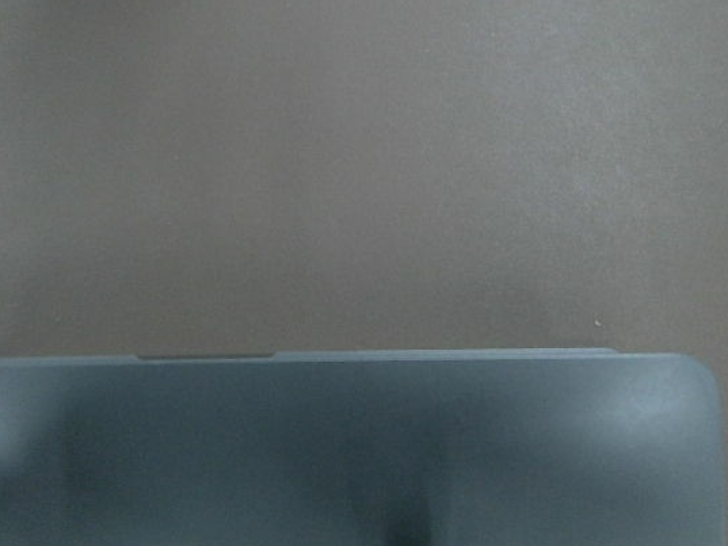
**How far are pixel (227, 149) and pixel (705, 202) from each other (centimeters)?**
~19 cm

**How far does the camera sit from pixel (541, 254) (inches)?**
~9 in

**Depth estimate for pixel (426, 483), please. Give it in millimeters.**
~208 mm

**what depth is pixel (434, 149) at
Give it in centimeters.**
~26 cm

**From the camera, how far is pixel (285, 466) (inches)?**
~9 in

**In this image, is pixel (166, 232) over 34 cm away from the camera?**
no

